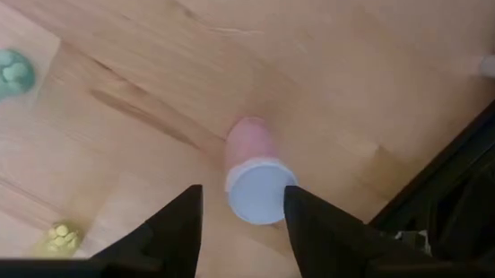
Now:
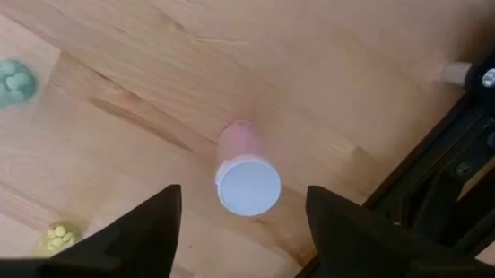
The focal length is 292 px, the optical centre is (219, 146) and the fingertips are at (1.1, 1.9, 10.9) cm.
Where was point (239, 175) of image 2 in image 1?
[253, 180]
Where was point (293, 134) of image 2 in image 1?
[309, 132]
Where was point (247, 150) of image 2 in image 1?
[260, 150]
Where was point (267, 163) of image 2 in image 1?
[282, 166]
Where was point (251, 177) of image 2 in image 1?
[265, 182]
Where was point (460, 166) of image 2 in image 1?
out of view
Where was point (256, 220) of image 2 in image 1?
[270, 225]
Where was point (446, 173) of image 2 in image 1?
[483, 176]
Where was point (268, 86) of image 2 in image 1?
[284, 80]
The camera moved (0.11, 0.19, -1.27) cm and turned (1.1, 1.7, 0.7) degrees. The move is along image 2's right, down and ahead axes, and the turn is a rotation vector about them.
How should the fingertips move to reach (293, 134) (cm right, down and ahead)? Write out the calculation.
Match in image 1: (309, 132)
Lens distortion: small
Without the rotation = (309, 132) rotated by (-1.1, -1.7, -0.7) degrees = (299, 137)
Parallax in x = 299 - 293 = 6 px, too small to triangulate
Depth by eye ≈ 17.9 cm
Right of the camera = (x - centre x) * depth / focal length = (293 - 219) * 17.9 / 292 = 4.5 cm
Down from the camera = (y - centre y) * depth / focal length = (134 - 146) * 17.9 / 292 = -0.7 cm
Offset = (right, down, depth) - fingertips = (4.5, -0.7, 17.9) - (1.1, 1.9, 10.9) = (3.4, -2.6, 7.0) cm
Between the fingers? no
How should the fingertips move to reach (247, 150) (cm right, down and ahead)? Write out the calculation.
Match in image 1: (260, 150)
Lens distortion: small
Without the rotation = (260, 150) rotated by (-1.1, -1.7, -0.7) degrees = (251, 155)
Parallax in y = 155 - 150 = 5 px, too small to triangulate
Depth by eye ≈ 12.8 cm
Right of the camera = (x - centre x) * depth / focal length = (247 - 219) * 12.8 / 292 = 1.2 cm
Down from the camera = (y - centre y) * depth / focal length = (150 - 146) * 12.8 / 292 = 0.2 cm
Offset = (right, down, depth) - fingertips = (1.2, 0.2, 12.8) - (1.1, 1.9, 10.9) = (0.1, -1.7, 1.9) cm
Between the fingers? no
